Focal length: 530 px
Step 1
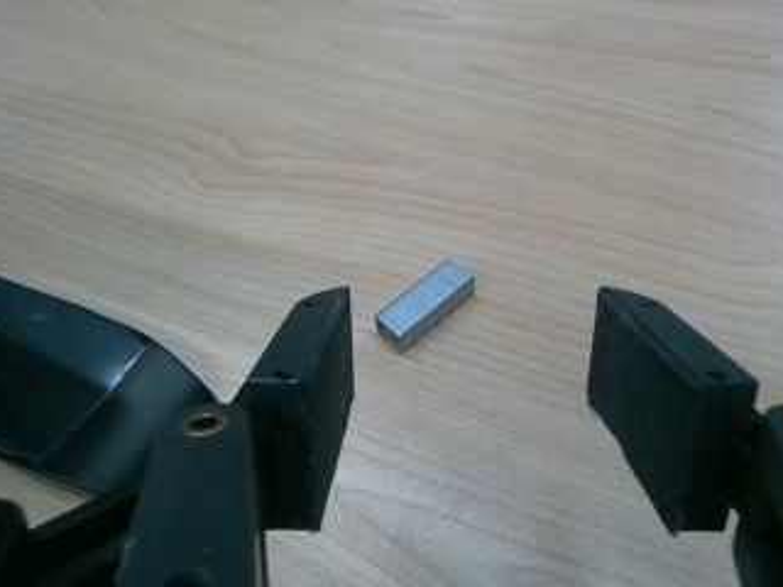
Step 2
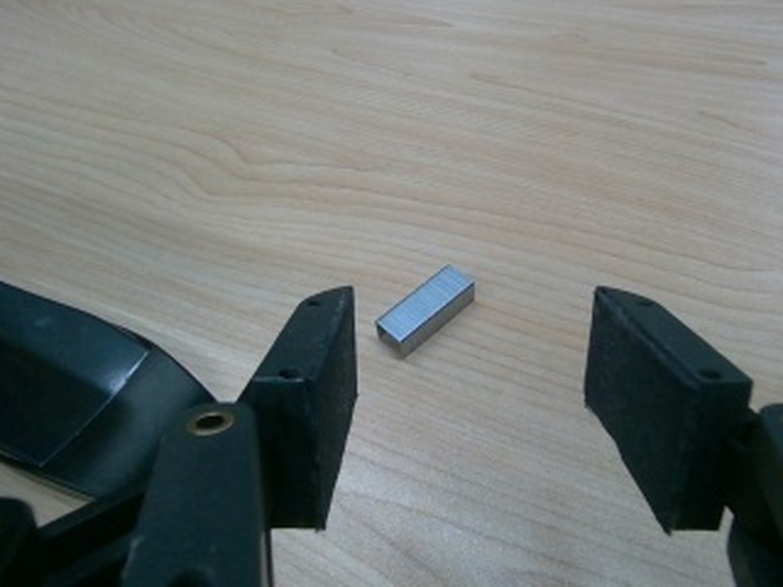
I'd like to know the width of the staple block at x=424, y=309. 1.6 cm
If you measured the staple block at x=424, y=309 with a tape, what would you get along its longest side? 3.6 cm
